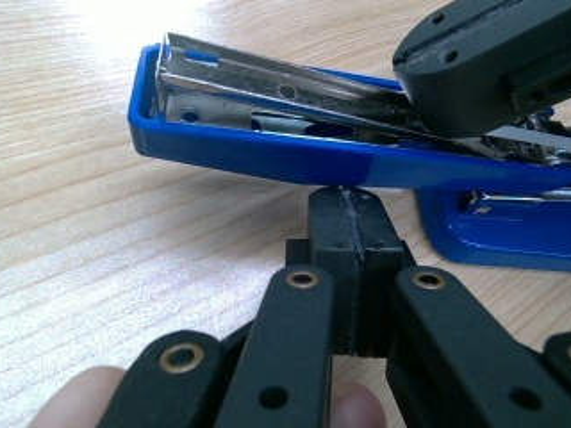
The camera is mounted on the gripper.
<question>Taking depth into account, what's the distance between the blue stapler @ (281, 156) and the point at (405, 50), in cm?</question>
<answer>About 3.5 cm.</answer>
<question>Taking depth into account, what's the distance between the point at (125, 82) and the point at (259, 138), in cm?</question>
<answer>About 7.7 cm.</answer>
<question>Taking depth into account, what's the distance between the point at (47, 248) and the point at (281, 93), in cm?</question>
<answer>About 7.0 cm.</answer>
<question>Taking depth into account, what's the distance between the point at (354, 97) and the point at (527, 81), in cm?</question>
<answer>About 3.3 cm.</answer>
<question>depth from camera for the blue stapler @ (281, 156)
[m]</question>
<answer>Depth: 0.080 m.</answer>
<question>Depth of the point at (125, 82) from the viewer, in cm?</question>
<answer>Depth: 12.9 cm.</answer>
